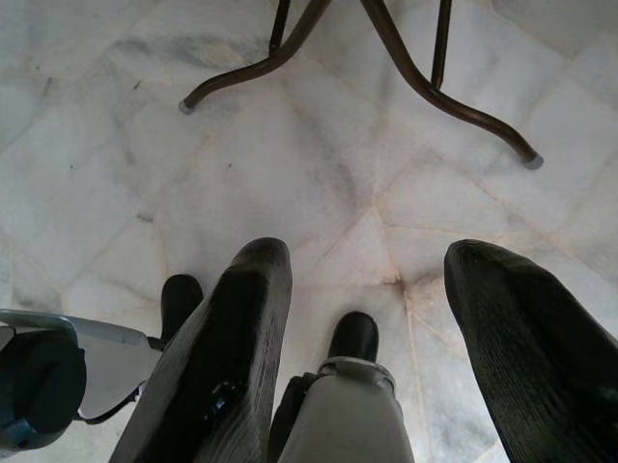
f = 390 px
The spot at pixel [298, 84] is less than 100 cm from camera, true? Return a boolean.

True

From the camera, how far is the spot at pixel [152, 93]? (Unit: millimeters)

761 mm.

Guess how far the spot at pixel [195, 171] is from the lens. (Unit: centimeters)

71.1 cm.

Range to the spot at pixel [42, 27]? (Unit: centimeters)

85.7 cm.

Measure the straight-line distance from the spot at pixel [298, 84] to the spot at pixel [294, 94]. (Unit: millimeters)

21 mm.

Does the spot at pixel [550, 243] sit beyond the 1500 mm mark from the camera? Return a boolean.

False

